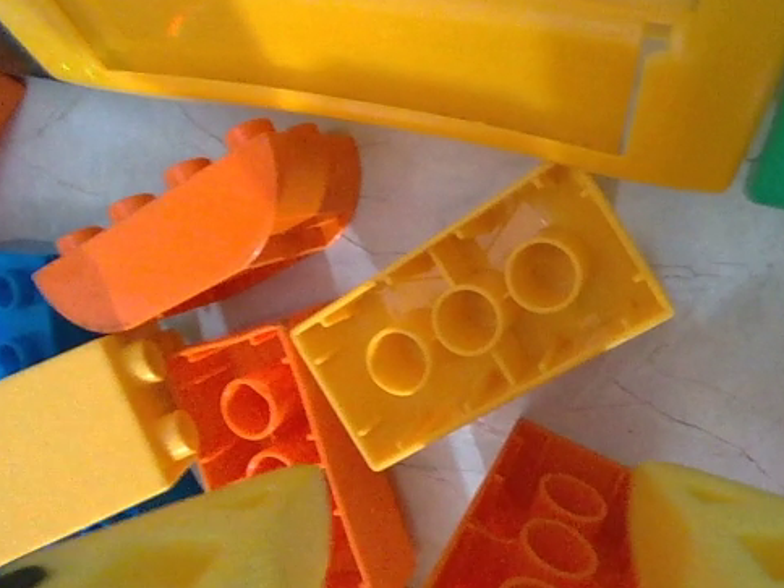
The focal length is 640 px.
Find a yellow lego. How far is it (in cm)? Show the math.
Position in the image: (80, 436)
Edges: (33, 366), (100, 519)
Size in the image = sqrt((100 - 33)^2 + (519 - 366)^2) = 167 px
Real size: about 3.1 cm
Distance = focal length * real size / size in the image = 640 * 3.1 / 167 = 11.9 cm
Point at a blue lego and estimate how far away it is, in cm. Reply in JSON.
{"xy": [8, 331], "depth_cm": 15.0}
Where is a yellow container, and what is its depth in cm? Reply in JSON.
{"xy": [598, 20], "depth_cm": 7.5}
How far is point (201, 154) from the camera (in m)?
0.149
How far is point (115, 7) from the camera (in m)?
0.098
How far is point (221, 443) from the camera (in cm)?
13.5
